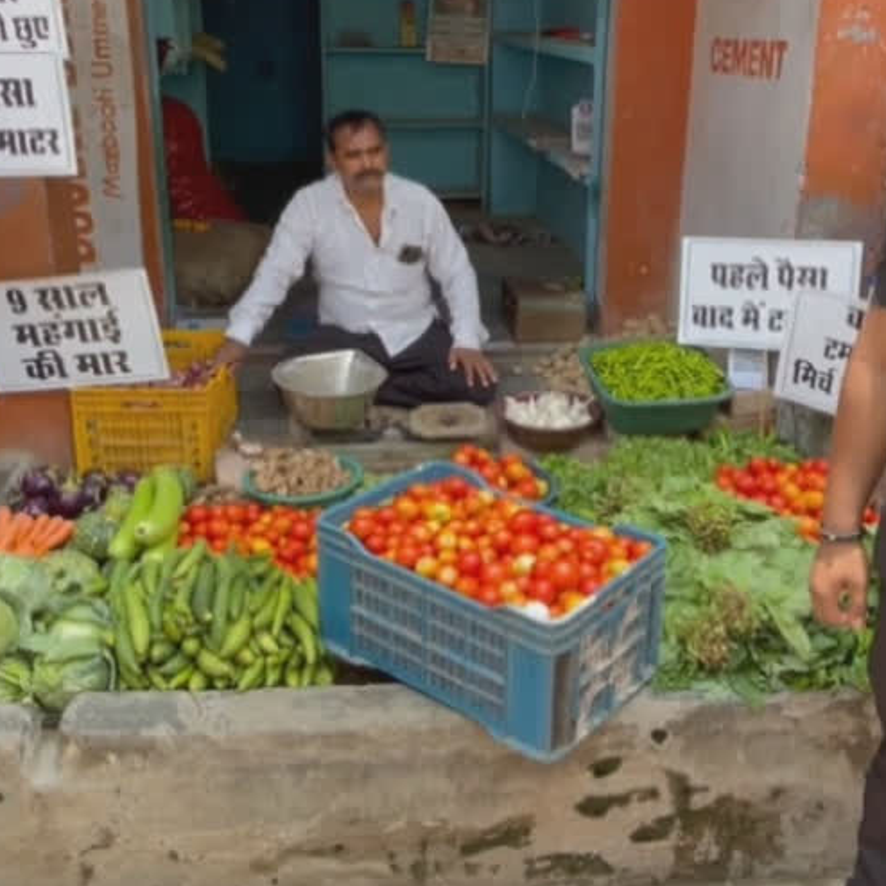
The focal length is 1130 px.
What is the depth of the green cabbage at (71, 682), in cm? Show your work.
Endpoints: (29, 687), (114, 679)
Real size ≈ 23.2 cm
Size in pixels = √((114 − 29)² + (687 − 679)²) = 85 px
Distance = focal length × real size / size in pixels = 1130 × 23.2 / 85 = 308.4 cm
